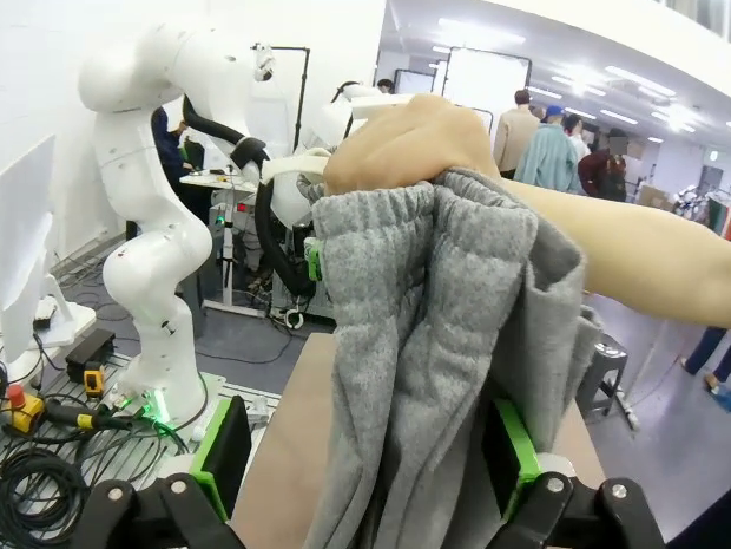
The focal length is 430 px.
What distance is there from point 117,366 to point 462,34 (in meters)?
5.246

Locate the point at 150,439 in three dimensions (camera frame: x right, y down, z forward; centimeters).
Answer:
(-41.9, 31.7, 71.6)

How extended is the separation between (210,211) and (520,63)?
11.077ft

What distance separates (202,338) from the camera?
2339 mm

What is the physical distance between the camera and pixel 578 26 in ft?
10.086

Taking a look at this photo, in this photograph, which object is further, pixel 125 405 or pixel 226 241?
pixel 226 241

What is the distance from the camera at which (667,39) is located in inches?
111.71

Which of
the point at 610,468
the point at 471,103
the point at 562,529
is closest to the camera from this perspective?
the point at 562,529

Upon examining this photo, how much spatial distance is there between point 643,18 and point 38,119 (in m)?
4.912

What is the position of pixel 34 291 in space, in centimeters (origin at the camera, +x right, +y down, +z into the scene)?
(-71.4, 3.0, 72.8)

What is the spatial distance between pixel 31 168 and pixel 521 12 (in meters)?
4.004

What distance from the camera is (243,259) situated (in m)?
2.655

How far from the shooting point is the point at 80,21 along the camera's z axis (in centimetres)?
209.2

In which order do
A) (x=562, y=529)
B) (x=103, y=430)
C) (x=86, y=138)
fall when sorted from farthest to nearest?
1. (x=86, y=138)
2. (x=103, y=430)
3. (x=562, y=529)

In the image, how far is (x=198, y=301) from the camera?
2.224m

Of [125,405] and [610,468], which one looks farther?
[610,468]

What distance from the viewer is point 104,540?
7.1 centimetres

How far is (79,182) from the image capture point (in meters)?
2.732

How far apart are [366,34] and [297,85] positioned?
166.9 cm

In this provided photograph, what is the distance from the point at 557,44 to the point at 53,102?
187.75 inches

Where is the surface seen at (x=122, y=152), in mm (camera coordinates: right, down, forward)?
(-415, -210, 630)

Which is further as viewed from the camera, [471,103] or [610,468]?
[471,103]

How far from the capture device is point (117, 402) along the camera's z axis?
0.715m
